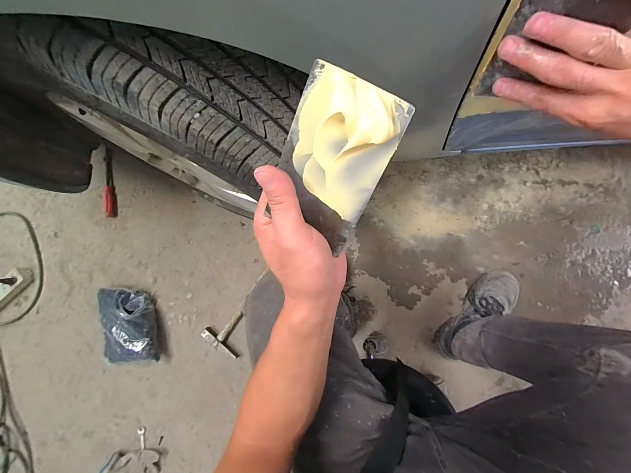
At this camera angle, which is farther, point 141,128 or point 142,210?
point 142,210

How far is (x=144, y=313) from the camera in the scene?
2.646 ft

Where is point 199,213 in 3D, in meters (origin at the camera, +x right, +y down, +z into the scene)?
(-0.366, -0.072, 0.858)

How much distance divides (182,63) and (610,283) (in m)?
1.055

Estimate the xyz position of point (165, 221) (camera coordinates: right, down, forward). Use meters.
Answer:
(-0.476, -0.048, 0.862)

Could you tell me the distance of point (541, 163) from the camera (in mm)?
771

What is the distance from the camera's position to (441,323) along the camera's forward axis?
739 mm

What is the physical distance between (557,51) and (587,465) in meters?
0.448

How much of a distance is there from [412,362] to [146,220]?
2.950 ft

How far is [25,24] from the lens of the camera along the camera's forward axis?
0.244 metres

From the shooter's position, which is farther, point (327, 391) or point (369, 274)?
point (369, 274)

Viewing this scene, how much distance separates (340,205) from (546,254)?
2.647 ft

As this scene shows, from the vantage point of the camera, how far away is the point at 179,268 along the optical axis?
2.768 feet

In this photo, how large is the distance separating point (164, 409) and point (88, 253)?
548 millimetres

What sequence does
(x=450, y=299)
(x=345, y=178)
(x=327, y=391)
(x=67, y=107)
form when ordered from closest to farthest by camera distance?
(x=345, y=178), (x=327, y=391), (x=67, y=107), (x=450, y=299)

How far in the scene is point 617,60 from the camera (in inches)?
7.38

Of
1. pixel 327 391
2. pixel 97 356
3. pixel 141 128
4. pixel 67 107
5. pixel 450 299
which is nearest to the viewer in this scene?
pixel 141 128

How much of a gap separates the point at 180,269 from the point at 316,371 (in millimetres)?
711

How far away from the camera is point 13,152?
0.495m

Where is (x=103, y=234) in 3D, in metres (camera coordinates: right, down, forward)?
(-0.686, -0.008, 0.880)

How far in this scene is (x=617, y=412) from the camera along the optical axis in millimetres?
316

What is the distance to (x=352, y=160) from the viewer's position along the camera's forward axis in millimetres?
192
